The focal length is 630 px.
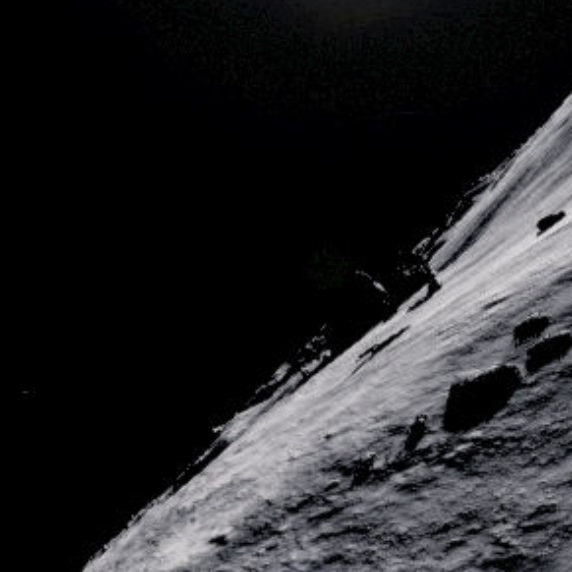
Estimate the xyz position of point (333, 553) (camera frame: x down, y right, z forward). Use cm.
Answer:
(557, 98, 1218)

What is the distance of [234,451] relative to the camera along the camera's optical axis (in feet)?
127

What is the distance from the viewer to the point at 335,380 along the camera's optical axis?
131ft

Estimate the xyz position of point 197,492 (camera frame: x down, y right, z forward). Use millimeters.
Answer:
(10258, -4297, 29677)

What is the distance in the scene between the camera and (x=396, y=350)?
28.8 metres

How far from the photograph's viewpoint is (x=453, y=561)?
31.0 ft

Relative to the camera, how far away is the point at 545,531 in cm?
876

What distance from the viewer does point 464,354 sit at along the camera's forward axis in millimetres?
18608

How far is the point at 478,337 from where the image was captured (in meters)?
19.2

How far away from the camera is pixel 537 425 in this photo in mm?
11963

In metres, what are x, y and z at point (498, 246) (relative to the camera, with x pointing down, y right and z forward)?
(-3.33, 21.32, 63.41)

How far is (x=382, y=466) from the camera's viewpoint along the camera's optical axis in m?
15.0

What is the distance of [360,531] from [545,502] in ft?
13.9
